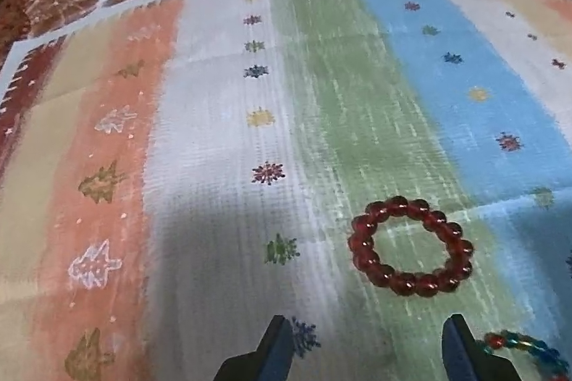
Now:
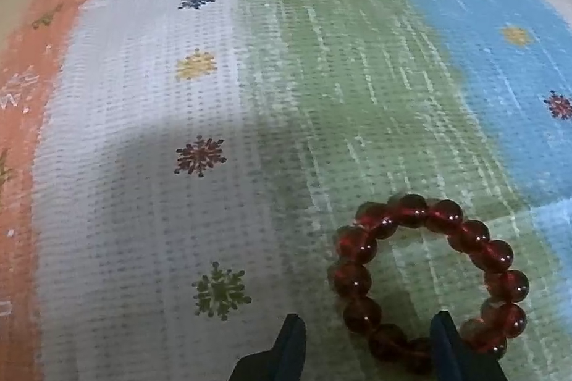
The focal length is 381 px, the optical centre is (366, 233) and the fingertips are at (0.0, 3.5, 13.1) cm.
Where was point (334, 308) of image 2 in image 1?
[351, 259]
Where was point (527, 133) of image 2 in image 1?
[480, 161]
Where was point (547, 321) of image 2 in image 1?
[490, 274]
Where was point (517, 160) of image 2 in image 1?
[471, 177]
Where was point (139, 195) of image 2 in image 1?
[228, 194]
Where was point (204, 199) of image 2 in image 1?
[271, 197]
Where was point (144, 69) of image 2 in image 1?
[224, 117]
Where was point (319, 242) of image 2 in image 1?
[342, 224]
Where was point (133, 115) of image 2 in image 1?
[219, 146]
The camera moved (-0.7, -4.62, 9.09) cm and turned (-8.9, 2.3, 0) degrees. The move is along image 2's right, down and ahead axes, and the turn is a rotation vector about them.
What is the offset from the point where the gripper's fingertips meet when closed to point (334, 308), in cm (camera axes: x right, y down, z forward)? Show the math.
Match in image 1: (351, 259)
Lens distortion: small
With the camera's turn undone = (351, 259) rotated by (8.9, -2.3, 0) degrees = (336, 200)
Disparity in y = 200 − 308 = -108 px
Pixels from centre = 200 − 233 = -33 px
Depth = (focal length × move down − pixels from centre × move ahead) / disparity = (381 × (-4.62) − (-33) × 9.09) / (-108) = (-1760.22 − (-299.97)) / (-108) = -1460.25 / (-108) = 13.5 cm
Right of the camera = (x − centre x) × depth / focal length = (334 − 366) × 13.5 / 381 = -1.1 cm
Down from the camera = (y − centre y) × depth / focal length = (308 − 233) × 13.5 / 381 = 2.7 cm
Offset = (right, down, depth) − fingertips = (-1.1, 2.7, 13.5) − (0.0, 3.5, 13.1) = (-1.1, -0.8, 0.4) cm
Would the fingertips close on that exact spot? maybe
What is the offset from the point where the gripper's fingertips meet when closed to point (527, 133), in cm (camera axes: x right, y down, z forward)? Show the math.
Match in image 1: (480, 161)
Lens distortion: too large to triangulate
Estimated depth ≈ 17.7 cm
Right of the camera ≈ 8.2 cm
Down from the camera ≈ -5.1 cm
Offset = (right, down, depth) − fingertips = (8.2, -5.1, 17.7) − (0.0, 3.5, 13.1) = (8.2, -8.6, 4.6) cm
Would the fingertips close on that exact spot? no
